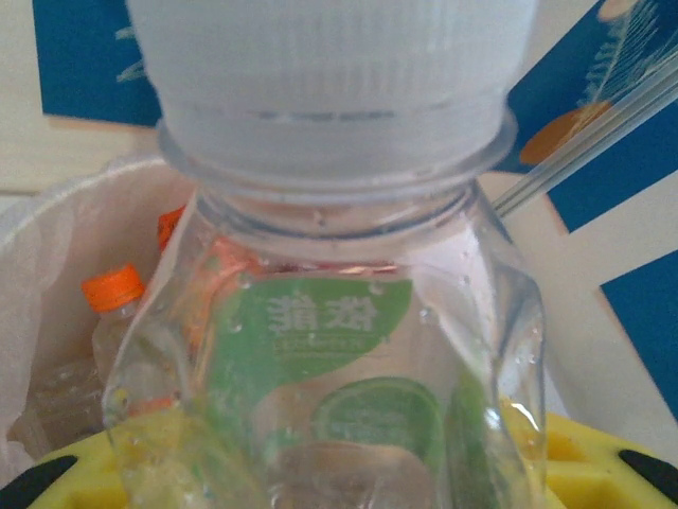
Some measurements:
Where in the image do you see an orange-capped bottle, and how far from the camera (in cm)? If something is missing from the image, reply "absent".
(111, 290), 23.6 cm

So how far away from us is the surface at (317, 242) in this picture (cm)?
19.6 cm.

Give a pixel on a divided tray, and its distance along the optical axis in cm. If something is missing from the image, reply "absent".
absent

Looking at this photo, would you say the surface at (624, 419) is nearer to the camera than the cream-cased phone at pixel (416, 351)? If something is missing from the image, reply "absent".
absent

